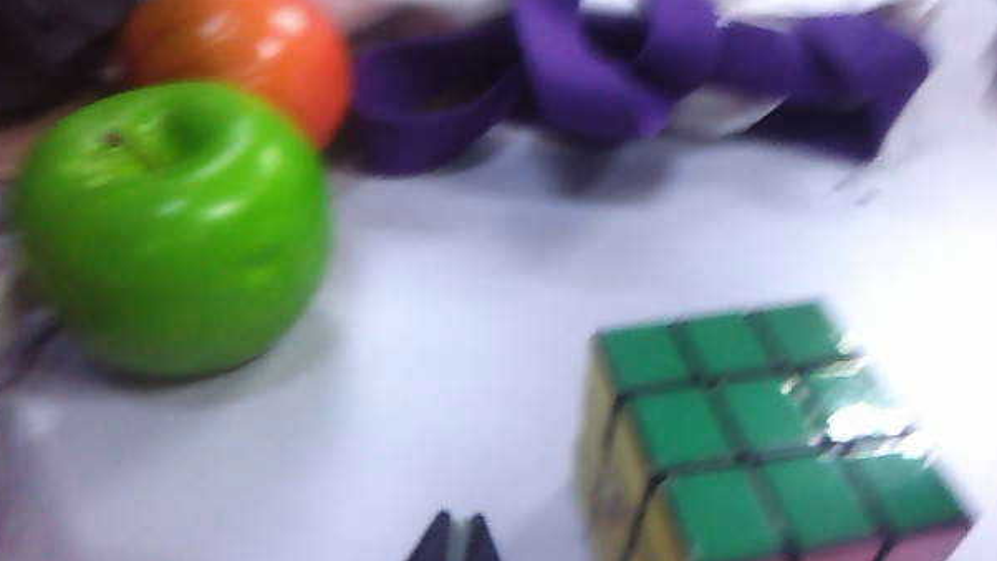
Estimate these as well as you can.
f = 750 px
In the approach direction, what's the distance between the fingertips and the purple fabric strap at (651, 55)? Something like 21.9 cm.
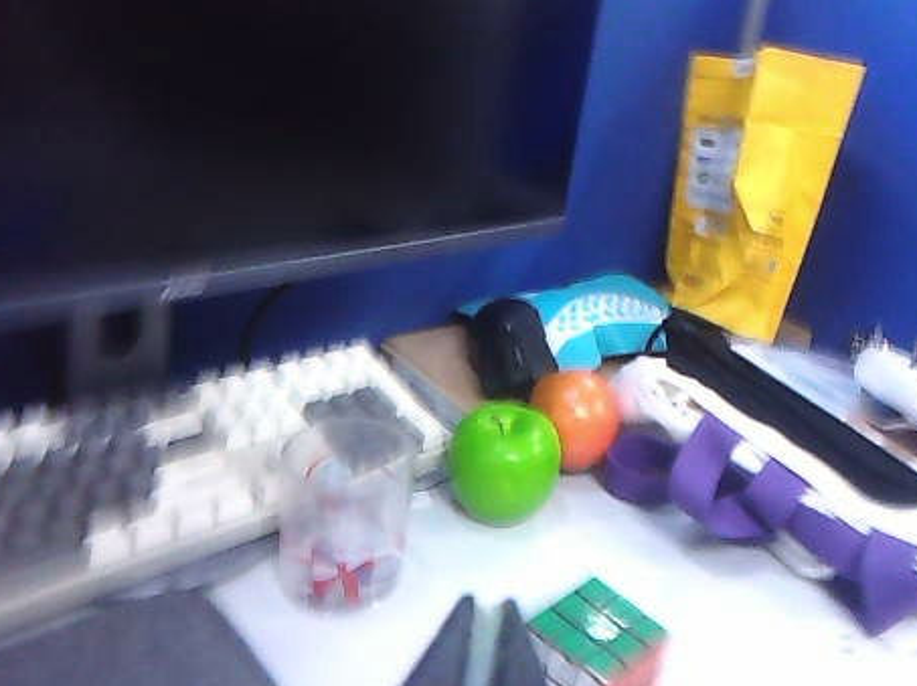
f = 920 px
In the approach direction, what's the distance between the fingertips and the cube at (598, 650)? Something like 24.2 cm.
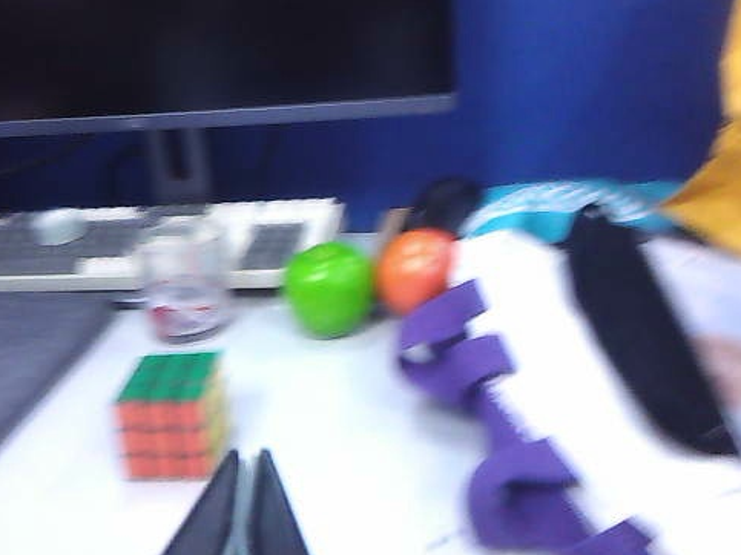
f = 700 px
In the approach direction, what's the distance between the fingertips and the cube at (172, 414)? Something like 23.1 cm.
